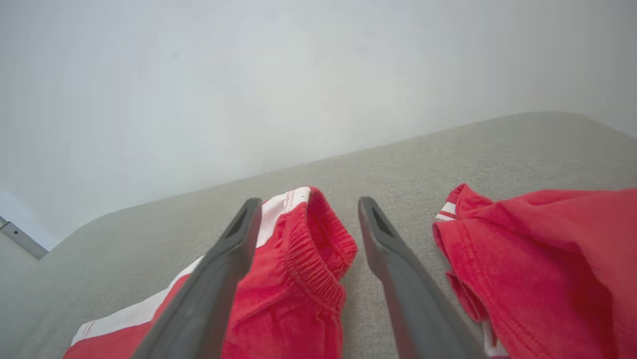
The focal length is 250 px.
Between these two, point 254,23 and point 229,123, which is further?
point 229,123

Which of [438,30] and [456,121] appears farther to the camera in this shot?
[456,121]

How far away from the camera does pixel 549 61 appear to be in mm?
408

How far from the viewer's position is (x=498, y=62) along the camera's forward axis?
1.383ft

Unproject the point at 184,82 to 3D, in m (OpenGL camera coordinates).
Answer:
(-0.279, 0.206, -0.513)

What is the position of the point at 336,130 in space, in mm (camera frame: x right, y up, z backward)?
(44, 108, -541)

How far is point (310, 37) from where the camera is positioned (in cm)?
43.6

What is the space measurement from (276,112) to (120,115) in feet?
1.296

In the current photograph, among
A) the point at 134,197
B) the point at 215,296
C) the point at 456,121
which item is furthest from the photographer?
the point at 134,197

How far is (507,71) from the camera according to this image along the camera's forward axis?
0.428m

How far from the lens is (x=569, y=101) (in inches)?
17.45

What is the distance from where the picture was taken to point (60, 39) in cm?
48.2

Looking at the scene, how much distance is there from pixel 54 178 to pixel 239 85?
2.417 ft

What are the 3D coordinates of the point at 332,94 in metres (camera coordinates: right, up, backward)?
(0.032, 0.170, -0.494)

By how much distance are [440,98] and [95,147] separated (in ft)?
2.850

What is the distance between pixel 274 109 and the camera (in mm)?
528

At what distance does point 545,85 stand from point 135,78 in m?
0.820

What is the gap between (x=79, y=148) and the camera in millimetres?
662

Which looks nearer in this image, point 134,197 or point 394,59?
point 394,59

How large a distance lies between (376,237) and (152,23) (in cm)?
58.4

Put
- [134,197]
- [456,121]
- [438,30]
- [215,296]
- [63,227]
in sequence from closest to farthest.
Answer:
[215,296]
[438,30]
[456,121]
[134,197]
[63,227]

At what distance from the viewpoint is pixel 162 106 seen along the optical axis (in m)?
0.556

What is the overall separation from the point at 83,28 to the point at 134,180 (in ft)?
1.303
